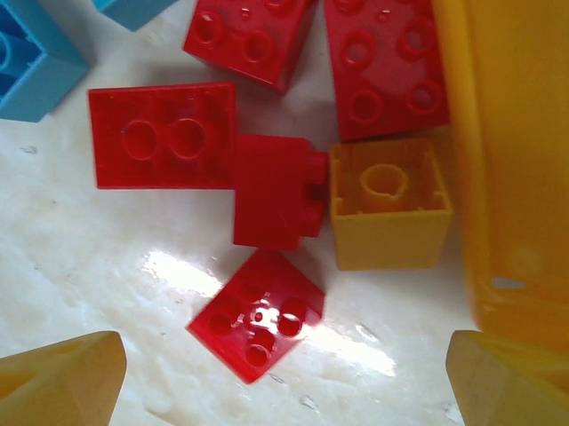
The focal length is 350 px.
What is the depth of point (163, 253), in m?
0.14
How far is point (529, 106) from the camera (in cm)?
7.5
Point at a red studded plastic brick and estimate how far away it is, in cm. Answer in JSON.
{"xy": [269, 305], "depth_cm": 11.6}
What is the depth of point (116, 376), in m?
0.09
